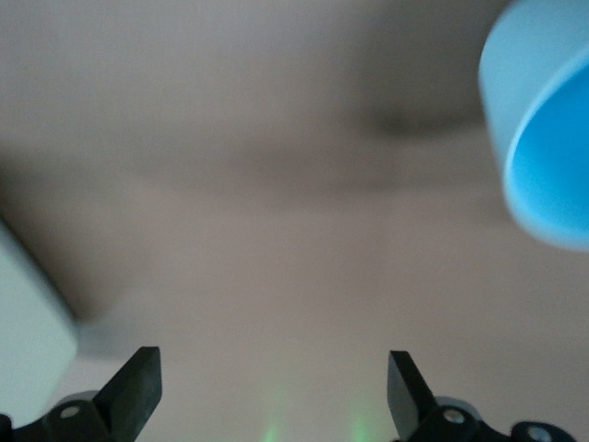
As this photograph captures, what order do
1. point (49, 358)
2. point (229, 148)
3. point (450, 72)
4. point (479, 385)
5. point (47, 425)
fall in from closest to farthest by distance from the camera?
point (47, 425)
point (450, 72)
point (229, 148)
point (49, 358)
point (479, 385)

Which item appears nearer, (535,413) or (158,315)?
(158,315)

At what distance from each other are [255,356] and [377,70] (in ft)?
0.951

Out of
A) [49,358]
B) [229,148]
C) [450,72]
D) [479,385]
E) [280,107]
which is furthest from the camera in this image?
[479,385]

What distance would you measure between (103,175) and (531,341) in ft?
1.125

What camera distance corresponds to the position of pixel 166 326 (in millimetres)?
359

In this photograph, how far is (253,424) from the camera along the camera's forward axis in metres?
0.492

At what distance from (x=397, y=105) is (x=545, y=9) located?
0.231 feet

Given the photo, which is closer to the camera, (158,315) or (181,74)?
(181,74)

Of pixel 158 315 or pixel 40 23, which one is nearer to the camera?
pixel 40 23

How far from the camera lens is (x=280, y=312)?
321mm

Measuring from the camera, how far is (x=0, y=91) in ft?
0.703

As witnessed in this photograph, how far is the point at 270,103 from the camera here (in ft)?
0.657

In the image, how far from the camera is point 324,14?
170mm

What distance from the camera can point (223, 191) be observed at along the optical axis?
0.796 feet

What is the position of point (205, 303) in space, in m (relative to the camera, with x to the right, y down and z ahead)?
(-0.075, 0.070, 0.326)

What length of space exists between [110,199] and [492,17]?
0.240 meters

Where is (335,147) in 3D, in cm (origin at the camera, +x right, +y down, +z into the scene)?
(2.3, -4.1, 21.3)

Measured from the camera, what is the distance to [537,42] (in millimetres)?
124

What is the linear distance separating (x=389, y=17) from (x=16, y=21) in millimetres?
177

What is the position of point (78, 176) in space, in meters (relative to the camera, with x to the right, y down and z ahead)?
(-0.139, -0.029, 0.249)

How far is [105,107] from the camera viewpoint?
21.3 centimetres
